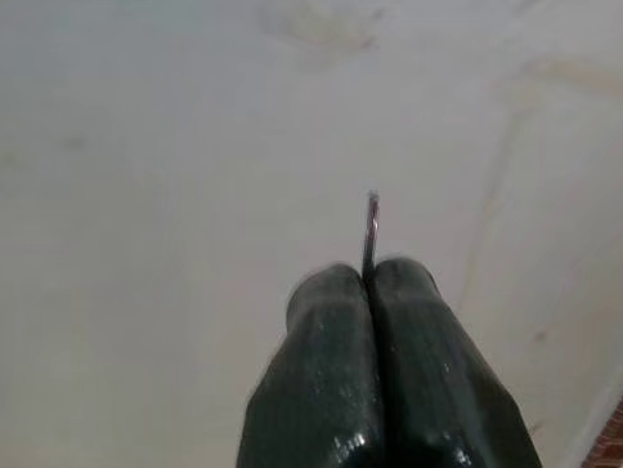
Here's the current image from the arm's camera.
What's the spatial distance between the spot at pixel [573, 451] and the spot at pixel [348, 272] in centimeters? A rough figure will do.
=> A straight line from the spot at pixel [573, 451] to the spot at pixel [348, 272] would be 92 cm long.
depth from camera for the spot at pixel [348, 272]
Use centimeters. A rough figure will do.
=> The photo places the spot at pixel [348, 272] at a depth of 9 cm.
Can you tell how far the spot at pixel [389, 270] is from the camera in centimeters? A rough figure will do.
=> Seen from the camera, the spot at pixel [389, 270] lies at a depth of 9 cm.
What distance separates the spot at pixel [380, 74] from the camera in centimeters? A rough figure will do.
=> The spot at pixel [380, 74] lies at roughly 57 cm from the camera.
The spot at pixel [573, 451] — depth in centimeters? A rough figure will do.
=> The spot at pixel [573, 451] sits 83 cm from the camera.
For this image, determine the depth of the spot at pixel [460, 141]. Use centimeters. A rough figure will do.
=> Measured from the camera, the spot at pixel [460, 141] is 60 cm away.
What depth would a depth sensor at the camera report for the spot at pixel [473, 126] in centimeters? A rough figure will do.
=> From the viewpoint of this photo, the spot at pixel [473, 126] is 60 cm away.
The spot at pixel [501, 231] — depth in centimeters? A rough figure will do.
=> The spot at pixel [501, 231] is at a depth of 65 cm.
